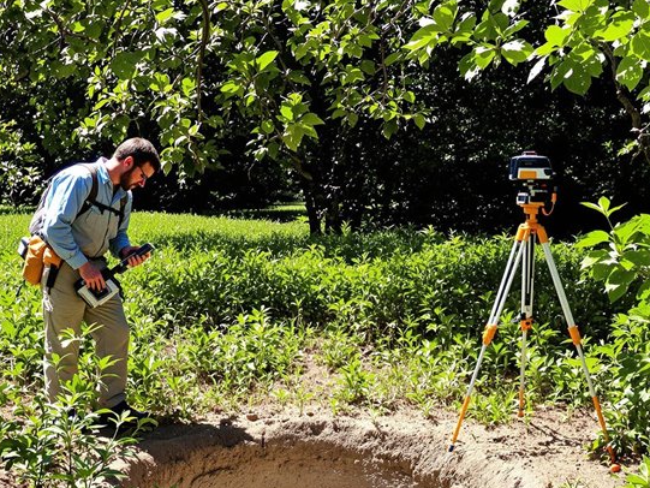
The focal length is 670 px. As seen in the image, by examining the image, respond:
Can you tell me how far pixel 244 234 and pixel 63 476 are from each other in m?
10.6

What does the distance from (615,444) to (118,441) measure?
288 cm

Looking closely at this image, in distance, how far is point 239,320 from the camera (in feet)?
19.2

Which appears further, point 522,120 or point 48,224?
point 522,120

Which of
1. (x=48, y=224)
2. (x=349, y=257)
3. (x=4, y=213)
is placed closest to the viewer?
(x=48, y=224)

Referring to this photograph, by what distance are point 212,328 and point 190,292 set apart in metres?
0.58

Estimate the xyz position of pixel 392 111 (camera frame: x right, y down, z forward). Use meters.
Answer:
(0.44, -0.88, 4.53)

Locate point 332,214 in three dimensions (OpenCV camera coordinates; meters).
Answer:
(0.13, -0.58, 13.37)

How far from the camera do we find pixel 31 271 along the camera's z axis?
13.0 ft

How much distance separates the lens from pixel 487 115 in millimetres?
14311

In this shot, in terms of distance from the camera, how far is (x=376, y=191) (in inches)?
615

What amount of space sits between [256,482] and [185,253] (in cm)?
506

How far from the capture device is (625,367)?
12.1ft

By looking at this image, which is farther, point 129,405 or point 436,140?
point 436,140

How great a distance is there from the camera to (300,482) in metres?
4.38

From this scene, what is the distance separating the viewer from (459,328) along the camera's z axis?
6.01 meters

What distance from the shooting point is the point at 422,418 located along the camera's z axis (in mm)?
4627

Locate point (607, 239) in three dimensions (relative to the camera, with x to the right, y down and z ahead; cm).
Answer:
(129, -2, 314)

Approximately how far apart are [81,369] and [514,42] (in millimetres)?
3037

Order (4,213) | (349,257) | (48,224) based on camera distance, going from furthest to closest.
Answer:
(4,213), (349,257), (48,224)

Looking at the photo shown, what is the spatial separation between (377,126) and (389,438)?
10697 mm

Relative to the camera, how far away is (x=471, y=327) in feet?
19.2

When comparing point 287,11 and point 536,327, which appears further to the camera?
point 536,327
